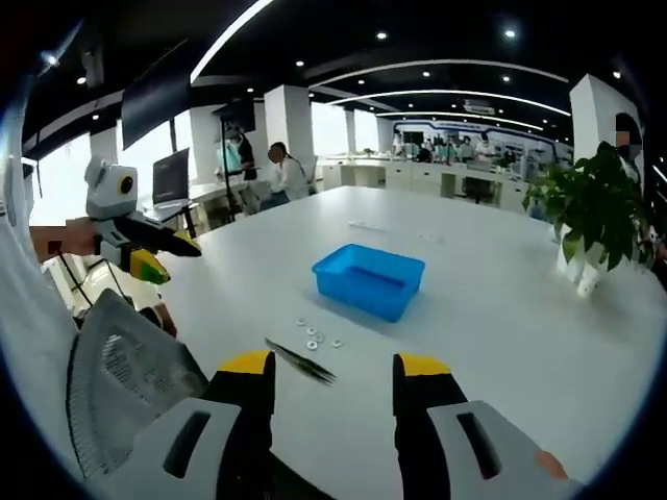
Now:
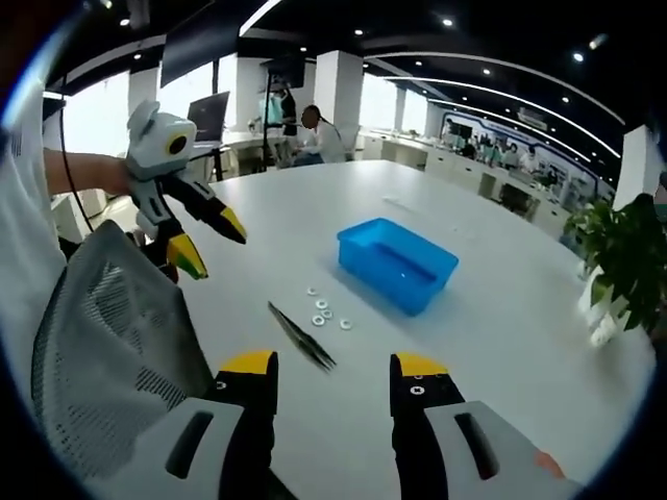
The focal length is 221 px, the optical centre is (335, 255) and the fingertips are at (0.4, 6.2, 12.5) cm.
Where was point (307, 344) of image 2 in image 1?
[306, 366]
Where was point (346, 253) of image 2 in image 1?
[324, 282]
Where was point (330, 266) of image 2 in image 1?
[312, 296]
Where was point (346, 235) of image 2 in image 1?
[320, 267]
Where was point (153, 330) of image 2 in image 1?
[168, 381]
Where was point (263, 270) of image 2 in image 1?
[251, 312]
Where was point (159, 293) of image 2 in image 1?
[165, 348]
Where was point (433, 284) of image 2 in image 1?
[405, 291]
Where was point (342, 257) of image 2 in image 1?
[321, 287]
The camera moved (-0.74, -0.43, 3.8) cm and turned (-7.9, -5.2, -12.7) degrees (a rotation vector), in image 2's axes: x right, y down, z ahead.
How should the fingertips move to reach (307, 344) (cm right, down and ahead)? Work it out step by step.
Same point in image 1: (306, 366)
Lens distortion: too large to triangulate
Depth by eye ≈ 23.3 cm
Right of the camera ≈ -3.1 cm
Down from the camera ≈ 10.1 cm
Offset = (right, down, depth) - fingertips = (-3.1, 10.1, 23.3) - (0.4, 6.2, 12.5) = (-3.5, 3.9, 10.8) cm
Would closing now pinch that exact spot? no
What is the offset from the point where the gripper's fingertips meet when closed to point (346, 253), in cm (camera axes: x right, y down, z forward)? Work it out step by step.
Same point in image 1: (324, 282)
Lens distortion: small
Corrected for the turn = (324, 282) rotated by (7.9, 5.2, 12.7) degrees = (342, 251)
Shift in x = 342 - 346 = -4 px, too small to triangulate
Depth by eye ≈ 33.5 cm
Right of the camera = (x - centre x) * depth / focal length = (346 - 335) * 33.5 / 221 = 1.7 cm
Down from the camera = (y - centre y) * depth / focal length = (253 - 255) * 33.5 / 221 = -0.3 cm
Offset = (right, down, depth) - fingertips = (1.7, -0.3, 33.5) - (0.4, 6.2, 12.5) = (1.3, -6.5, 21.0) cm
Would closing now pinch that exact spot? no
